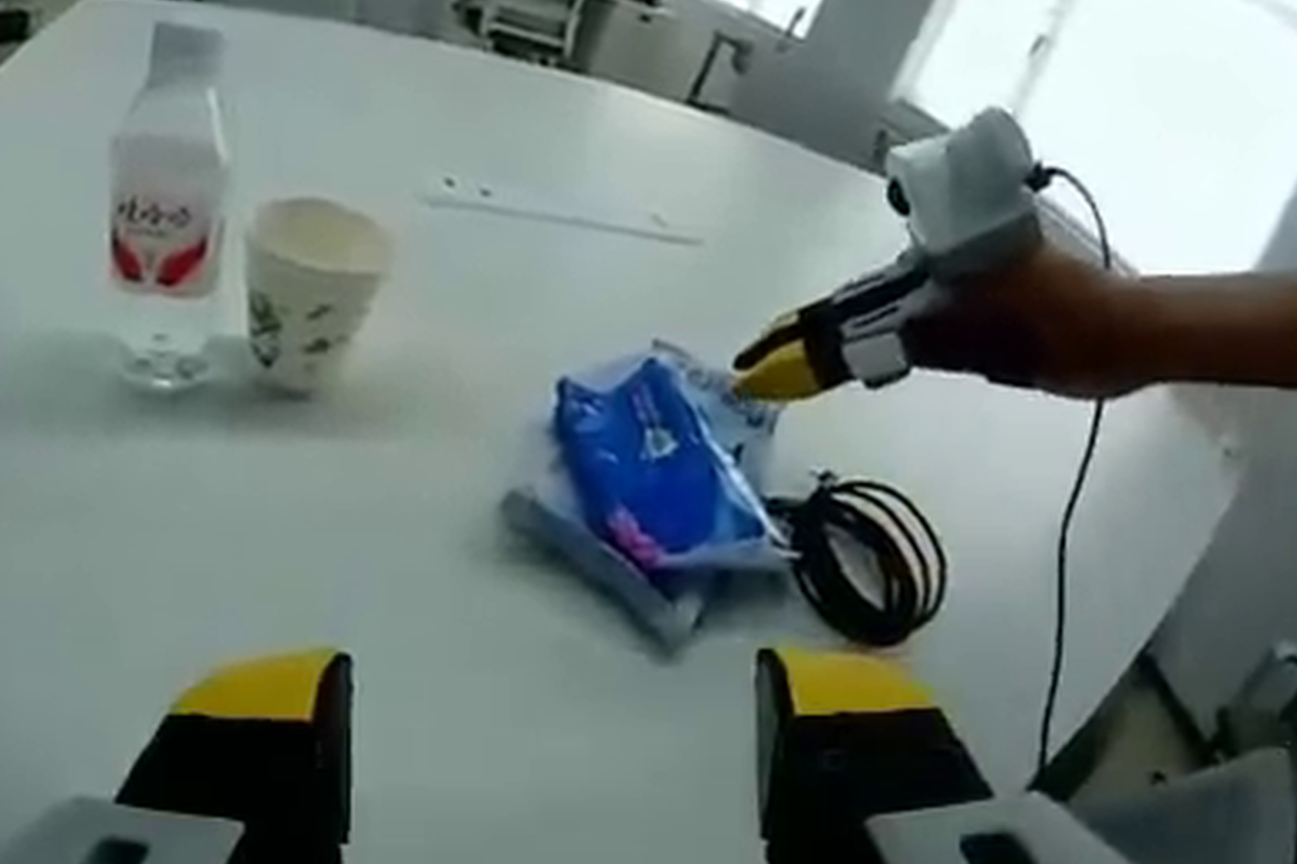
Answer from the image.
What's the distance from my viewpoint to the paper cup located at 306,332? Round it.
Roughly 31 centimeters.
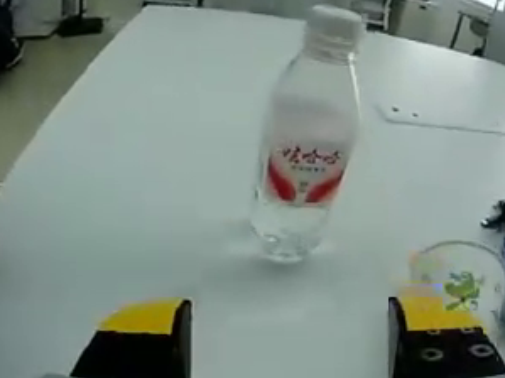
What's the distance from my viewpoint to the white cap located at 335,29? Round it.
Roughly 17 centimeters.
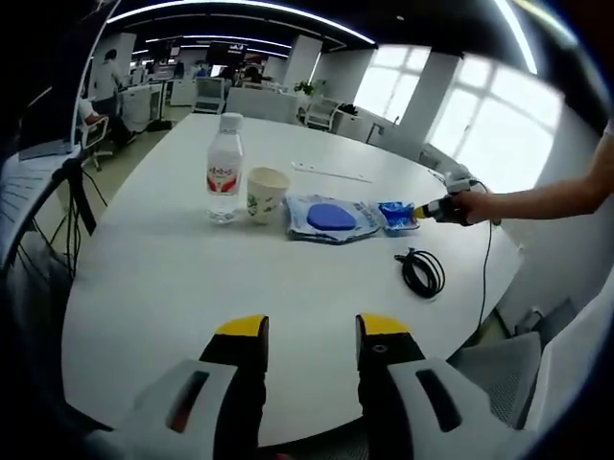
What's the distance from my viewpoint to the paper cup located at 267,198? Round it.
Roughly 31 centimeters.
